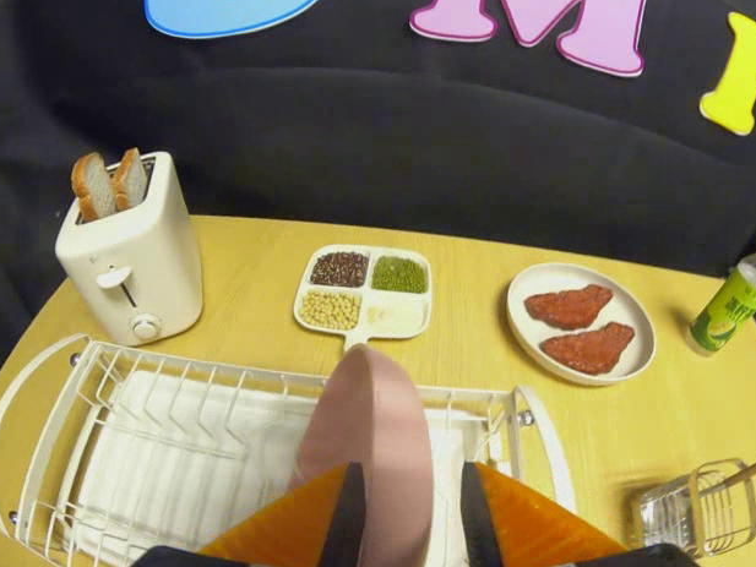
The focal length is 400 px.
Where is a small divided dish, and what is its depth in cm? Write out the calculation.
Location: (343, 306)
Opposite edges: (294, 296), (431, 296)
Size in the image = 431 − 294 = 137 px
Physical size ≈ 16.4 cm
Distance from the camera = focal length × physical size / size in the image = 400 × 16.4 / 137 = 47.9 cm
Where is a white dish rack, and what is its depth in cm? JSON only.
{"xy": [163, 456], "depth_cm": 29.7}
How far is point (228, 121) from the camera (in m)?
0.483
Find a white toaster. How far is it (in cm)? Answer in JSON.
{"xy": [131, 251], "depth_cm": 30.0}
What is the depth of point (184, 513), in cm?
26.1
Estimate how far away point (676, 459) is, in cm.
35.0
